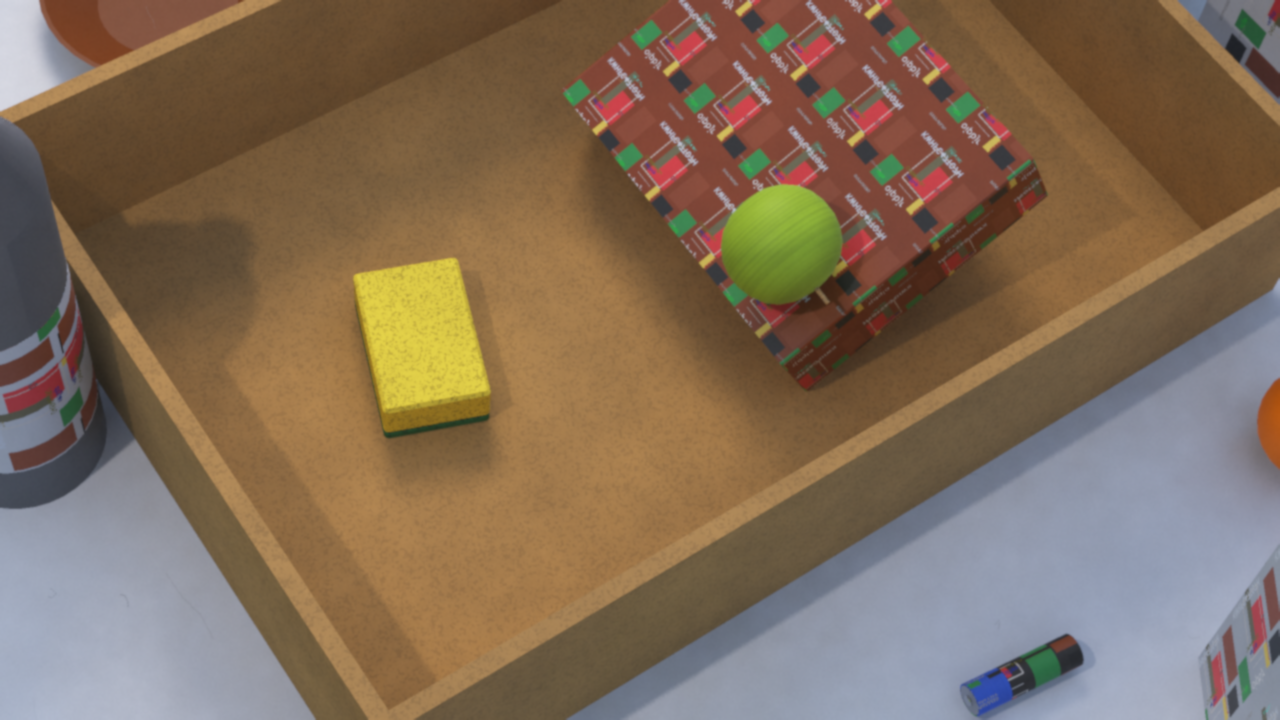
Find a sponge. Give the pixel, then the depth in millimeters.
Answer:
[421,348], 1233 millimeters

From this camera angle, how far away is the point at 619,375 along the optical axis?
1.269m

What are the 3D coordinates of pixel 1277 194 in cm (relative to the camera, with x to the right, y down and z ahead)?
(33.9, -8.8, 122.2)

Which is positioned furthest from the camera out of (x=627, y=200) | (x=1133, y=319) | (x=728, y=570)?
(x=627, y=200)

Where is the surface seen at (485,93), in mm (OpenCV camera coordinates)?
(-92, -158, 1362)

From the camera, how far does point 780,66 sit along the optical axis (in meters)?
1.265

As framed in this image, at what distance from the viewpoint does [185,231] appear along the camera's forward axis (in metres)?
1.296

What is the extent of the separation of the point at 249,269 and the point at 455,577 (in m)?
0.223

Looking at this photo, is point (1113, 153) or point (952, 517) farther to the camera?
point (1113, 153)

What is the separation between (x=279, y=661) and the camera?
116.8 cm

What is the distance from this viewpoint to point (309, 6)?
4.122 feet

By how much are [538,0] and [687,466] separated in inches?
12.67

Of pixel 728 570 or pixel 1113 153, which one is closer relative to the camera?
pixel 728 570

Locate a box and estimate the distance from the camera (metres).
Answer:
(821,131), 1.247 metres

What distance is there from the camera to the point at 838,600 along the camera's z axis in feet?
3.978

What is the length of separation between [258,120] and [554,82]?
179 millimetres

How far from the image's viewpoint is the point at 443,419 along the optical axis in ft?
4.048

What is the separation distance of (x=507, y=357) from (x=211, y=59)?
0.747 ft

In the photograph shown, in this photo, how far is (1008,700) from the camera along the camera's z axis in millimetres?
1180
